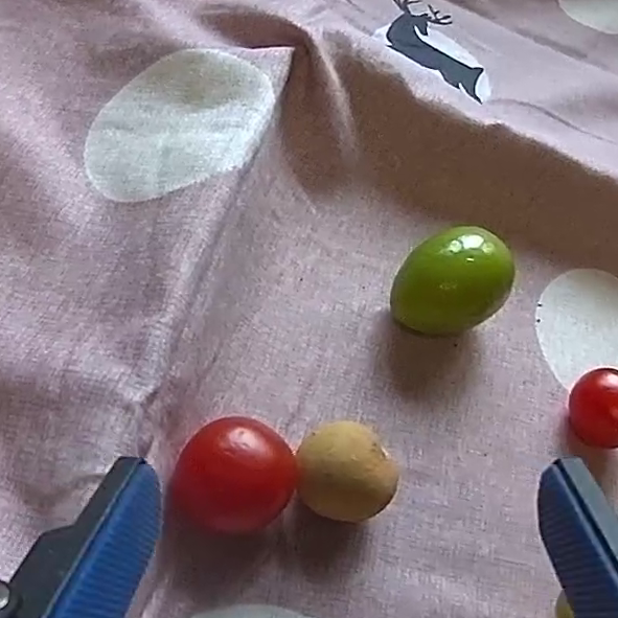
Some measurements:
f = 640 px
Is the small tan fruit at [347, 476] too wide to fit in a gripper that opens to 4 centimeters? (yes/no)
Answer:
No
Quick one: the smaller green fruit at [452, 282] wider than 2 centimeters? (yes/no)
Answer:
Yes
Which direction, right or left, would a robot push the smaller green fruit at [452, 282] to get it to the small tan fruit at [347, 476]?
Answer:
Left
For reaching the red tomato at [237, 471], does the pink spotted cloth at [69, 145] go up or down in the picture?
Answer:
Down
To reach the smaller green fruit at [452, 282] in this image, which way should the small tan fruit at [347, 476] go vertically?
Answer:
Up
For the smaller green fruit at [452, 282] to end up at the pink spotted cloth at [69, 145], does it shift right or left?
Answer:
Left
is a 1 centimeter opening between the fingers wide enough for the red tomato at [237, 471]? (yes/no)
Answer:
No
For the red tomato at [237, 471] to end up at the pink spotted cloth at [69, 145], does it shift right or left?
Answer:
Left
